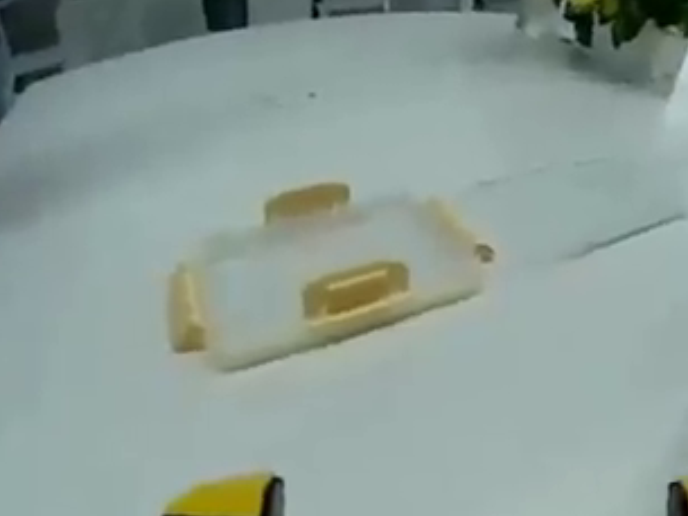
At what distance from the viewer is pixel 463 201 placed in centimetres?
36.4

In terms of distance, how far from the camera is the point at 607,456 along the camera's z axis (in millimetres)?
185

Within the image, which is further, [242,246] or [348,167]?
[348,167]

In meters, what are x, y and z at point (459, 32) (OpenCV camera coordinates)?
(0.223, -0.488, 0.927)

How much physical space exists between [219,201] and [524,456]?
295 millimetres

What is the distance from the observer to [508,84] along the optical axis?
0.62 meters

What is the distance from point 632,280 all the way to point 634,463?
147mm

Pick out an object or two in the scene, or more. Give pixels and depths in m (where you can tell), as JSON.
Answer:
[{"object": "clear flat lid", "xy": [580, 203]}, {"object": "white table", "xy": [440, 426], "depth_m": 0.211}, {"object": "clear plastic container", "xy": [328, 287]}]

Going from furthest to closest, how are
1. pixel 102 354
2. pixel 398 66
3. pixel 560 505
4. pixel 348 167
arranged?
pixel 398 66, pixel 348 167, pixel 102 354, pixel 560 505

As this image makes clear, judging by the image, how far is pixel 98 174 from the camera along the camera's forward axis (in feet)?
1.47

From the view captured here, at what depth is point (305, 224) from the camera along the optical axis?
13.71 inches

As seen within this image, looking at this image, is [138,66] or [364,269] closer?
[364,269]

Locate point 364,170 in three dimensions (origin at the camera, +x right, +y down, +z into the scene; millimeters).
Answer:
(16, -76, 411)

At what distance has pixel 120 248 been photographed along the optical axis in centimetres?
34.1

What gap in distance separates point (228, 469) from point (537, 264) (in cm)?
22.9

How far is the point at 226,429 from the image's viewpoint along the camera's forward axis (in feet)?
0.72

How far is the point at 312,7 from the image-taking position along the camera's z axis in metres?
2.72

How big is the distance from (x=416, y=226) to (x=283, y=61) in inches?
19.98
